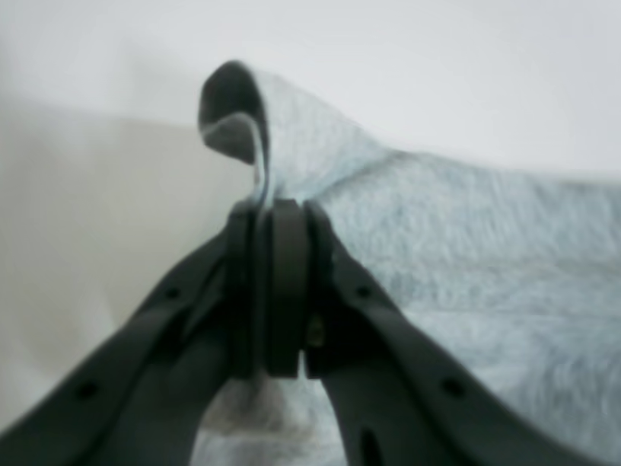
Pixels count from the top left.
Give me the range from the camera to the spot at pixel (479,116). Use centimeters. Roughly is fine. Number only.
22

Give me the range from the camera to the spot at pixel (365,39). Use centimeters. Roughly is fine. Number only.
23

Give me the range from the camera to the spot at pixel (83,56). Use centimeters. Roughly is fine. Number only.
23

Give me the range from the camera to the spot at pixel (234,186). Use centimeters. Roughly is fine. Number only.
20

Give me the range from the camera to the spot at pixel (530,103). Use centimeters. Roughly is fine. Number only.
22

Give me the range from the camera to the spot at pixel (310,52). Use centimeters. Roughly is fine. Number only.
23

